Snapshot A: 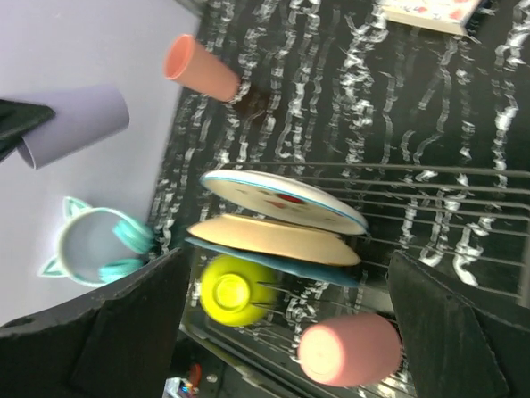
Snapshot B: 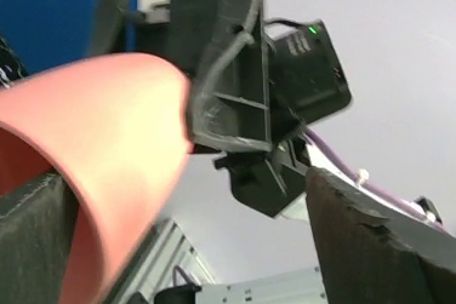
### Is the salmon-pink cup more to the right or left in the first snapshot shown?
Right.

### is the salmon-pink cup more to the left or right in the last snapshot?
Left.

